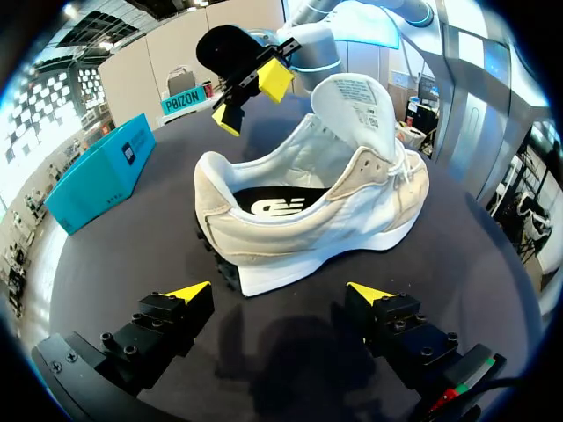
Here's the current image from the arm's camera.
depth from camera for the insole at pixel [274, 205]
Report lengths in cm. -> 16.5
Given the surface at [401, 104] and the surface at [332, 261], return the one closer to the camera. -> surface at [332, 261]
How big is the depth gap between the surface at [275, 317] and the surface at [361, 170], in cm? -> 3.9
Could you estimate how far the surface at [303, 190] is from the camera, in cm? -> 17.7
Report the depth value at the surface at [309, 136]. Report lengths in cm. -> 15.9
